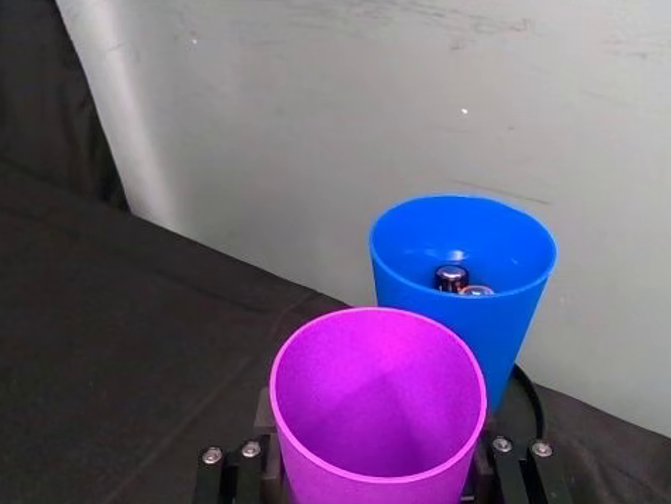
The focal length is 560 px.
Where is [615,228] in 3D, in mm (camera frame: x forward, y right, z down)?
(590, 296, -25)

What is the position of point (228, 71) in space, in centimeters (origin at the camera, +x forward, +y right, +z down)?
(76.4, -14.9, -25.2)

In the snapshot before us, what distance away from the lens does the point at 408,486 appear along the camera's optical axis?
0.112 metres

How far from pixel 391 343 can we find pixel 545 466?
1.87 inches

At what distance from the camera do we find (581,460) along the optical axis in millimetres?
312

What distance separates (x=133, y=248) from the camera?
0.493 meters

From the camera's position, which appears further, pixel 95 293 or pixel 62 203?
pixel 62 203

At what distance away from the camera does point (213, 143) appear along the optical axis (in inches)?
34.21

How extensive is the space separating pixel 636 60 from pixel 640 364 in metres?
0.369

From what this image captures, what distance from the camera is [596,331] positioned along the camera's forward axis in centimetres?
67.9

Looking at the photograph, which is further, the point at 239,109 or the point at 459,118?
the point at 239,109

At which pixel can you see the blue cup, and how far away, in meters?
(465,271), 0.222 meters

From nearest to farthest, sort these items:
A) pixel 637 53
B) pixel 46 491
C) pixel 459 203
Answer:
1. pixel 459 203
2. pixel 46 491
3. pixel 637 53

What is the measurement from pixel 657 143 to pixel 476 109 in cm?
17.8

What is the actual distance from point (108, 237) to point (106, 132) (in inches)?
19.71

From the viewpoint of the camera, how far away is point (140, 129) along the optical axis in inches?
37.31

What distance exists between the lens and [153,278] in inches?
18.11

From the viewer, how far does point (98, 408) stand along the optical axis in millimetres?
360

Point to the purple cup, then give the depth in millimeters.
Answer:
(378, 415), 164 millimeters
